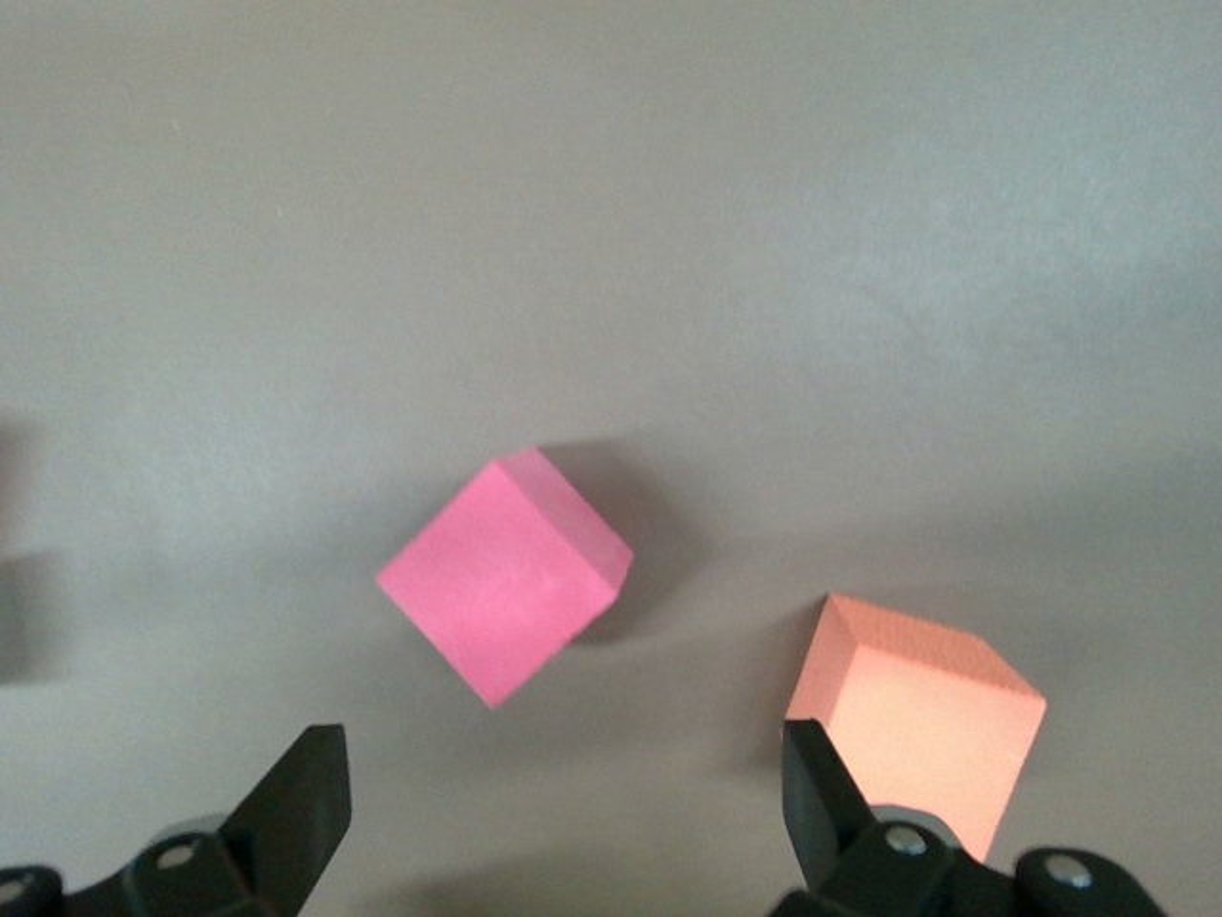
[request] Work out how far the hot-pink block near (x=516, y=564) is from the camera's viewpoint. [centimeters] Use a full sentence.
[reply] In camera coordinates, the hot-pink block near (x=516, y=564) has a depth of 23.9 cm.
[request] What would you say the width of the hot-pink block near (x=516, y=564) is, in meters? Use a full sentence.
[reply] The hot-pink block near (x=516, y=564) is roughly 0.075 m across.
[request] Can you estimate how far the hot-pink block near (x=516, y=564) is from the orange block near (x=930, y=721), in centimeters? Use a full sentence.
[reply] The vector from the orange block near (x=930, y=721) to the hot-pink block near (x=516, y=564) has a length of 14.0 cm.
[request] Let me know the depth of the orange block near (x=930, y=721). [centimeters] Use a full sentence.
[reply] In camera coordinates, the orange block near (x=930, y=721) has a depth of 23.0 cm.
